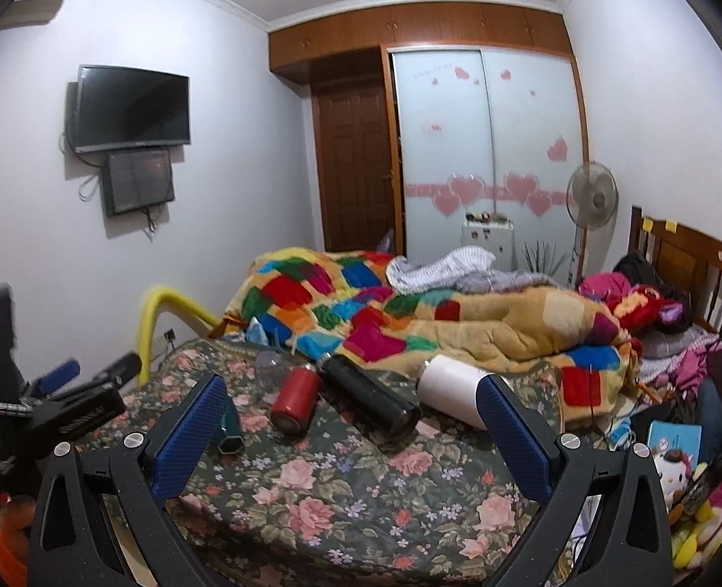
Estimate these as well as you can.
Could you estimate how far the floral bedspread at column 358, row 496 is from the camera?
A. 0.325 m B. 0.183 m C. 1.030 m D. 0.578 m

A.

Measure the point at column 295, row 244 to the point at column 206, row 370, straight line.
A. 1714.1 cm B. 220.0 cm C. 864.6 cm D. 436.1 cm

B.

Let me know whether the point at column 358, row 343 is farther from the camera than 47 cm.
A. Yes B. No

A.

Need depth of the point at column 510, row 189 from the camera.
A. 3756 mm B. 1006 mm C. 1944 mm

C.

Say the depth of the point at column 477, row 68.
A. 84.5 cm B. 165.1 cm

B.

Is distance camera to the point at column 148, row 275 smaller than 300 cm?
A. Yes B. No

A.

